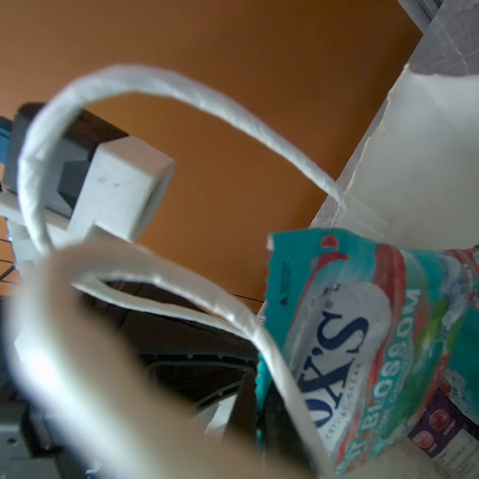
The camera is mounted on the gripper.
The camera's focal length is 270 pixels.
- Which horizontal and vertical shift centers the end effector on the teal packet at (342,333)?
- 28 millimeters right and 20 millimeters up
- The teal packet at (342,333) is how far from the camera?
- 88 millimeters
